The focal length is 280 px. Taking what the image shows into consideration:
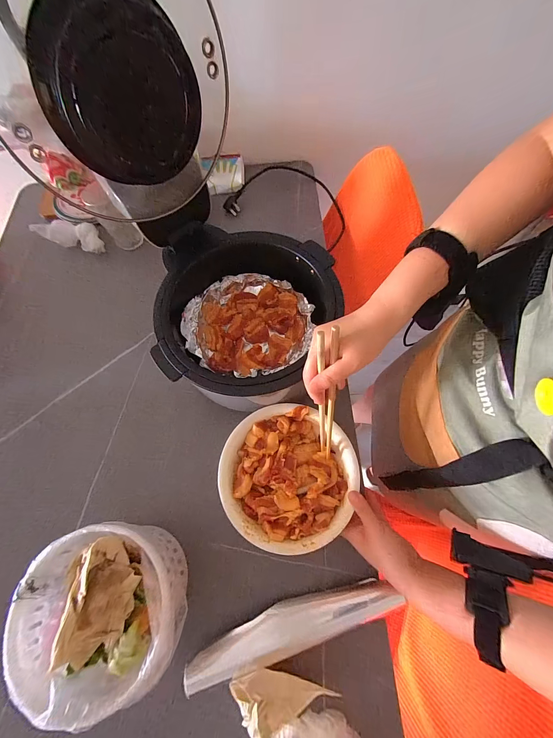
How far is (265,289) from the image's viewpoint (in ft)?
1.751

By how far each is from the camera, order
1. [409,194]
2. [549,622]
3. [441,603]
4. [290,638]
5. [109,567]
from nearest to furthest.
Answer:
[549,622]
[441,603]
[109,567]
[290,638]
[409,194]

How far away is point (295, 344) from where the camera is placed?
1.666 feet

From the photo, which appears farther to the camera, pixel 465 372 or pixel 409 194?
pixel 409 194

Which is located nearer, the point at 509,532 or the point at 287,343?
the point at 509,532

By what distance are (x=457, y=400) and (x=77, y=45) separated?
0.513 metres

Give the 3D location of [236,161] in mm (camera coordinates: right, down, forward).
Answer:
(-106, -554, 748)

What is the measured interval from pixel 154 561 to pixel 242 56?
1.020m

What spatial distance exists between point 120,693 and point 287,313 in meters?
0.535

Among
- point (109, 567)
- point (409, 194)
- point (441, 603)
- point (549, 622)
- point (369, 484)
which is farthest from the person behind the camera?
point (369, 484)

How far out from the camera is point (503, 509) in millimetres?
323

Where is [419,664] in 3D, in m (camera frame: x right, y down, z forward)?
(0.280, 0.578, 0.551)

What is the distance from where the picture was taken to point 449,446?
13.68 inches

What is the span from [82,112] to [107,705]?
597mm

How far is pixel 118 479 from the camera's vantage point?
47.1 centimetres

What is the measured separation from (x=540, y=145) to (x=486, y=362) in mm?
208

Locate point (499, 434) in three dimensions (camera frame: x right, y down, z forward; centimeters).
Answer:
(23.8, 6.9, 30.0)

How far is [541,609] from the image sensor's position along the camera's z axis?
275 mm

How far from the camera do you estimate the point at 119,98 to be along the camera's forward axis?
0.284 meters

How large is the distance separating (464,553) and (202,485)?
39.9 cm

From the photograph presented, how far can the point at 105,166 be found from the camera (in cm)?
31.8

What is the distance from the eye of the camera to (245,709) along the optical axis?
36.3 centimetres

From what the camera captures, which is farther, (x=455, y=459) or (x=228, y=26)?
(x=228, y=26)
